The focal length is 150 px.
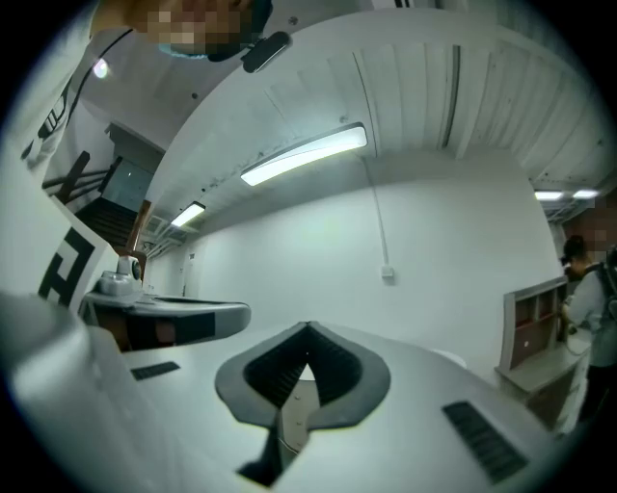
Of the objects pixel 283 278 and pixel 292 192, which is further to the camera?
pixel 292 192

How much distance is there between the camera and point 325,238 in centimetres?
146.2

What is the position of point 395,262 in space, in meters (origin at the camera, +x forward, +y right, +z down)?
(1.118, 0.720, 0.124)

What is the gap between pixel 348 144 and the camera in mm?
975

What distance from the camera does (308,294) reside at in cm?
138.0

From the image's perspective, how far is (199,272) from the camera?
2.437 metres

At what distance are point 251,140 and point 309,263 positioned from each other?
1.417 meters

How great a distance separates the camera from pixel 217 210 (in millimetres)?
2482

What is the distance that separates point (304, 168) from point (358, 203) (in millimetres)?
829

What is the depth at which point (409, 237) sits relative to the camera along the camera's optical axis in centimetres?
111.5

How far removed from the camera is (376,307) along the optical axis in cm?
109.1

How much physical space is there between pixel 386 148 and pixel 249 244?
208.7cm

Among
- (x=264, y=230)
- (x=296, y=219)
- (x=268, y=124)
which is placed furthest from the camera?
(x=264, y=230)

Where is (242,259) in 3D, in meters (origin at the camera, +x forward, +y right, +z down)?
(1.927, -0.940, 0.166)

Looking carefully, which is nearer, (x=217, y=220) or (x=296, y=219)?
(x=296, y=219)

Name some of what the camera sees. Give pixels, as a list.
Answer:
- person (580, 288)

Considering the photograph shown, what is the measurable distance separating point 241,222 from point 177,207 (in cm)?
153.7

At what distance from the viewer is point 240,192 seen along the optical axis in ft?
6.722
